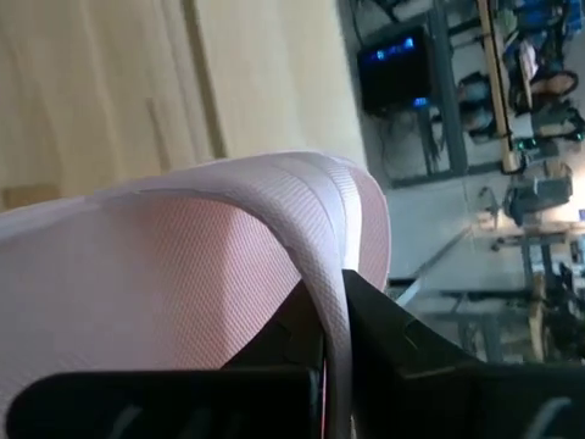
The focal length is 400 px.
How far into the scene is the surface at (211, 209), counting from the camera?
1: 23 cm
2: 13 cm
2
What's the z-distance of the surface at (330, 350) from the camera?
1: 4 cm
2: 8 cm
2
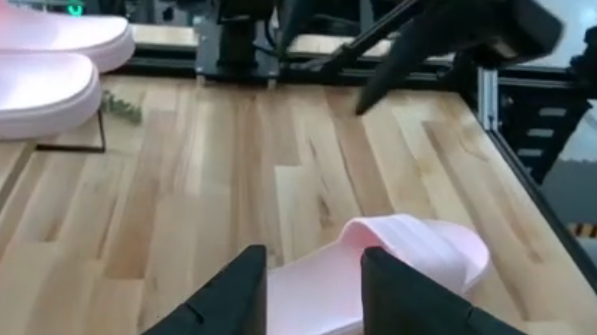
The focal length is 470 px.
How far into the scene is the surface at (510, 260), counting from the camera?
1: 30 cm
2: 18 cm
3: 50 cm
3
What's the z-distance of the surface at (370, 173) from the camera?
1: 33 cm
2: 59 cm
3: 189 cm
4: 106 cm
2
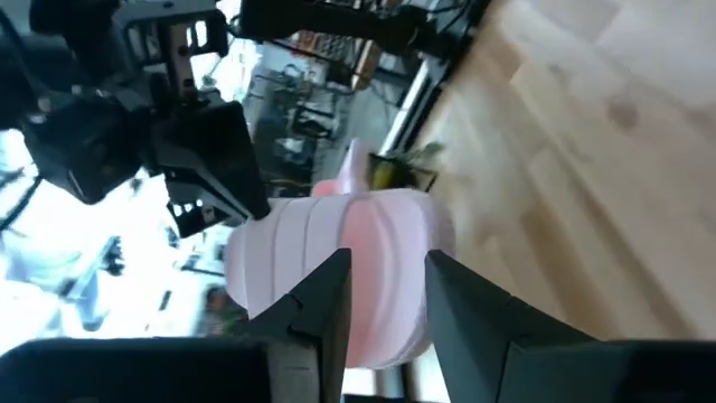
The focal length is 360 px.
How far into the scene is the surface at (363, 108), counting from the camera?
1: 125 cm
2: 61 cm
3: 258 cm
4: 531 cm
4
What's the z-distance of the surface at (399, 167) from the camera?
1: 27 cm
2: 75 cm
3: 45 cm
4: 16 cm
2
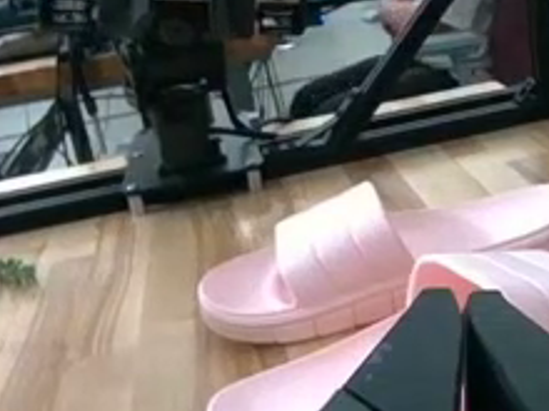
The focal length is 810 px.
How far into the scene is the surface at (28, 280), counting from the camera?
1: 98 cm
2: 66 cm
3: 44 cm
2
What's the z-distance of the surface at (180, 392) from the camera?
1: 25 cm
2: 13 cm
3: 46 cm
3
